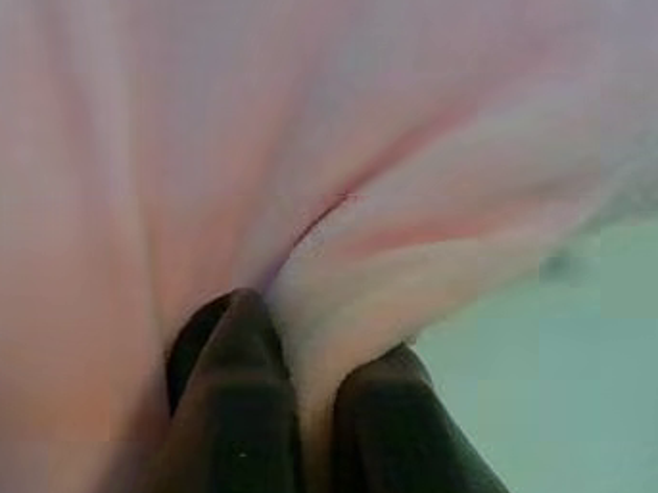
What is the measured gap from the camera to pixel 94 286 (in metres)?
0.091

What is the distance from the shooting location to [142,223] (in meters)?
0.096

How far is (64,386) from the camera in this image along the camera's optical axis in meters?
0.086

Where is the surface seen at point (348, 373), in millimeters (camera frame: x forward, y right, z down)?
(78, 2, 13)

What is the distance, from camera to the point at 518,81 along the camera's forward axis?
0.345ft

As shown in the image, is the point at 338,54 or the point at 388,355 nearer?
the point at 388,355

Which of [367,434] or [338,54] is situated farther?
[338,54]

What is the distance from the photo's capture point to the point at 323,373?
0.078 meters

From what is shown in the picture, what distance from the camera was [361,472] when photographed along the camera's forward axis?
2.61 inches

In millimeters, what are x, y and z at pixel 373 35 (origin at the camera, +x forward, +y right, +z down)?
(105, 6, -28)

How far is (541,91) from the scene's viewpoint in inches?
4.15

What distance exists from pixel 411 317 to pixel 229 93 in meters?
0.038

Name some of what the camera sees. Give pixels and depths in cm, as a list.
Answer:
- pink fabric [192, 75]: 10.2 cm

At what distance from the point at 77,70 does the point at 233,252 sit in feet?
0.100

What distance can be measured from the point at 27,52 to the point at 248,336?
4.7 cm

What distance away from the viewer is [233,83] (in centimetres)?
10.3

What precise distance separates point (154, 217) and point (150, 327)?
1.4 centimetres
